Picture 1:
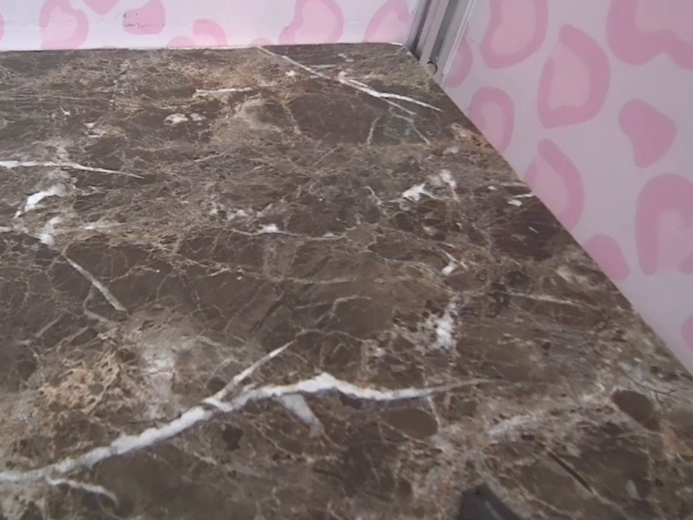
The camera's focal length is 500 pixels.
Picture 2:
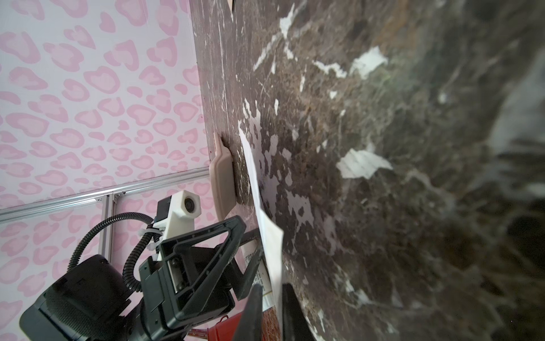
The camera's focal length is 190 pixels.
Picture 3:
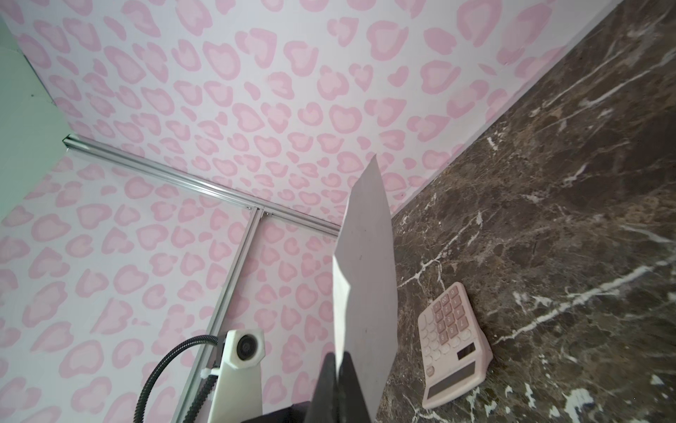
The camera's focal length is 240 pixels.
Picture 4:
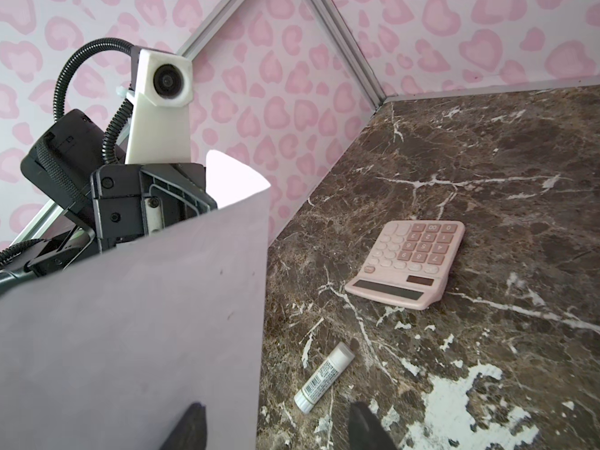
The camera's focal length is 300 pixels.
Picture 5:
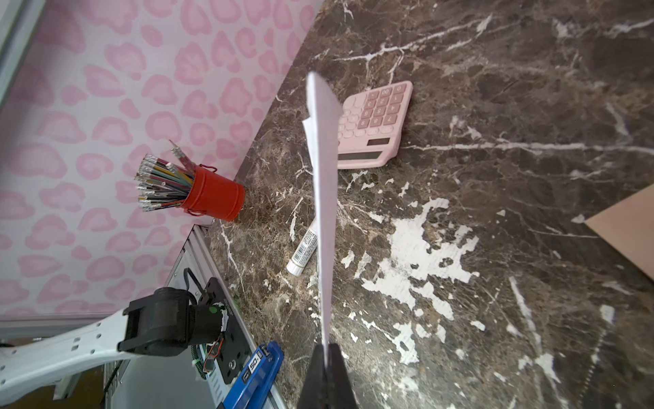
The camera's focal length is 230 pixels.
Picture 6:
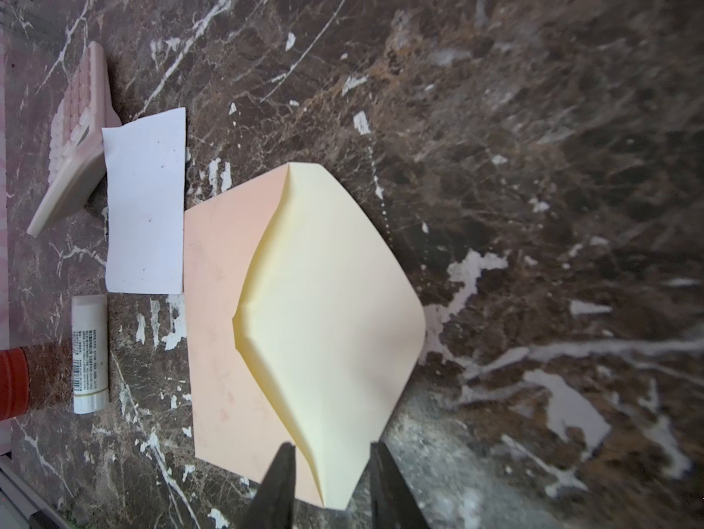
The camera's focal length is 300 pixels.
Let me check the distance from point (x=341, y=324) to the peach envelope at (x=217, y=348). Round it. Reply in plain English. The vector from point (x=341, y=324) to the peach envelope at (x=217, y=348) has a length of 10 centimeters.
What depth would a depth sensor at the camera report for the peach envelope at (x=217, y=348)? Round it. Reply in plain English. In this image, the depth of the peach envelope at (x=217, y=348) is roughly 18 centimeters.
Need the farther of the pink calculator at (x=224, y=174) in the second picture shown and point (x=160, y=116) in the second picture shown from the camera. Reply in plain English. Comparing point (x=160, y=116) in the second picture shown and the pink calculator at (x=224, y=174) in the second picture shown, the more distant object is point (x=160, y=116) in the second picture shown.
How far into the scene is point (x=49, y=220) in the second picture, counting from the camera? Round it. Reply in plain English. The range from the camera to point (x=49, y=220) in the second picture is 67 centimeters.
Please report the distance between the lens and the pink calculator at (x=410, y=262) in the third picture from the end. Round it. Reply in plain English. The distance from the camera to the pink calculator at (x=410, y=262) in the third picture from the end comes out to 42 centimeters.
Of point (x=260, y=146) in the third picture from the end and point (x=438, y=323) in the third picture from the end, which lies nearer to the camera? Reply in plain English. Measured from the camera, the closer of point (x=260, y=146) in the third picture from the end and point (x=438, y=323) in the third picture from the end is point (x=438, y=323) in the third picture from the end.
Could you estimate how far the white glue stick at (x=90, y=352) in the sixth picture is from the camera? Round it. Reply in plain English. The white glue stick at (x=90, y=352) in the sixth picture is at a depth of 25 centimeters.
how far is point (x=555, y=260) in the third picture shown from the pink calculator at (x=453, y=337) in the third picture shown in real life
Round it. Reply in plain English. The distance separating the pink calculator at (x=453, y=337) in the third picture shown and point (x=555, y=260) in the third picture shown is roughly 16 centimeters.
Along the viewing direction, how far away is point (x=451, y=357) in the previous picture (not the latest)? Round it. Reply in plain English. In camera coordinates, point (x=451, y=357) in the previous picture (not the latest) has a depth of 22 centimeters.
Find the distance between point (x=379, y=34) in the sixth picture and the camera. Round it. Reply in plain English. Point (x=379, y=34) in the sixth picture sits 14 centimeters from the camera.
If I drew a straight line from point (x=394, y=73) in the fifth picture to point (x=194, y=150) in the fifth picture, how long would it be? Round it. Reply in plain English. Measured point to point, point (x=394, y=73) in the fifth picture and point (x=194, y=150) in the fifth picture are 51 centimeters apart.
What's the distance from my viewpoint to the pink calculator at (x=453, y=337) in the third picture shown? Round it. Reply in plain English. Along the camera's viewing axis, the pink calculator at (x=453, y=337) in the third picture shown is 35 centimeters out.
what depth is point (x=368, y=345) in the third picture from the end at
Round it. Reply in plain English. Point (x=368, y=345) in the third picture from the end appears at a camera distance of 42 centimeters.
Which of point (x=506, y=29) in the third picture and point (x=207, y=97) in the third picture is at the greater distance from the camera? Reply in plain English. Of point (x=506, y=29) in the third picture and point (x=207, y=97) in the third picture, the one farther from the camera is point (x=207, y=97) in the third picture.
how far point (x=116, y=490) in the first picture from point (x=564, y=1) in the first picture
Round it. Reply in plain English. Point (x=564, y=1) in the first picture lies at a distance from point (x=116, y=490) in the first picture of about 40 centimeters.
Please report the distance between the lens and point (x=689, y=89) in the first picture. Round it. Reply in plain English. The depth of point (x=689, y=89) in the first picture is 33 centimeters.
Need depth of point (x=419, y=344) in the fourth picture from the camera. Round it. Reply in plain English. From the lens, point (x=419, y=344) in the fourth picture is about 38 centimeters away.
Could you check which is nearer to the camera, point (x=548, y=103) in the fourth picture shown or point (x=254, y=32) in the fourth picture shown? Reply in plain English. In the depth comparison of point (x=548, y=103) in the fourth picture shown and point (x=254, y=32) in the fourth picture shown, the closer one is point (x=548, y=103) in the fourth picture shown.
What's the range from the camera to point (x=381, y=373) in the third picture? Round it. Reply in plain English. The camera depth at point (x=381, y=373) in the third picture is 12 centimeters.
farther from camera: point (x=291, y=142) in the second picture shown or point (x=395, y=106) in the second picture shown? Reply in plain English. Between point (x=291, y=142) in the second picture shown and point (x=395, y=106) in the second picture shown, the one lying at greater depth is point (x=291, y=142) in the second picture shown.
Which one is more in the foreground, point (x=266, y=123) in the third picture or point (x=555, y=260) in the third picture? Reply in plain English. Out of point (x=266, y=123) in the third picture and point (x=555, y=260) in the third picture, closest to the camera is point (x=555, y=260) in the third picture.
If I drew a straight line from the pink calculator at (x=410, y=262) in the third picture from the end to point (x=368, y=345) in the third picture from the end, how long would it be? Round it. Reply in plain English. The pink calculator at (x=410, y=262) in the third picture from the end and point (x=368, y=345) in the third picture from the end are 12 centimeters apart.
